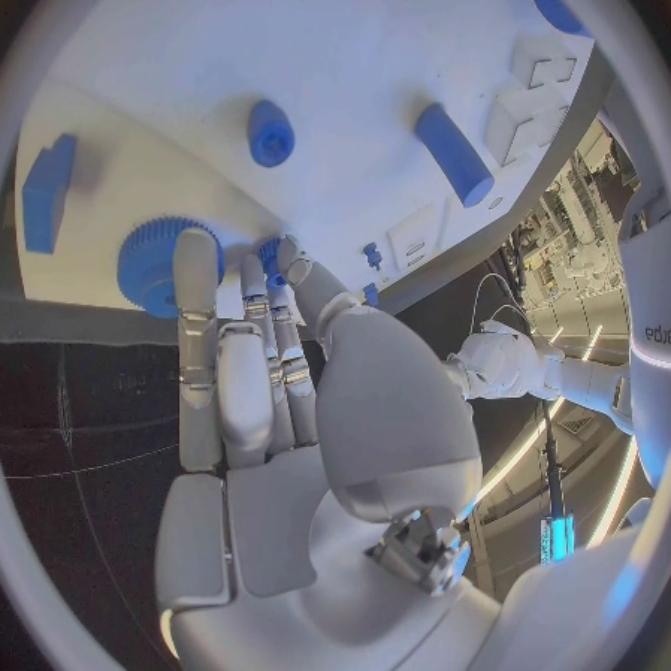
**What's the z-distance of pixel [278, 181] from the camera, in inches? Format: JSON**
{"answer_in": 2.9}

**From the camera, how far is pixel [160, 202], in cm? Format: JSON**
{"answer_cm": 5.9}

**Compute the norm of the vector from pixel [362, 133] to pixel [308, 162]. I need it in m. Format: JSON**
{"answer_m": 0.025}

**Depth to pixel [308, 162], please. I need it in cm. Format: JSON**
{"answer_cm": 7.1}

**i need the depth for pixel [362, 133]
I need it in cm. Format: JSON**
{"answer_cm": 6.7}

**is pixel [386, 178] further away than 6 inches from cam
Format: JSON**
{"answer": false}

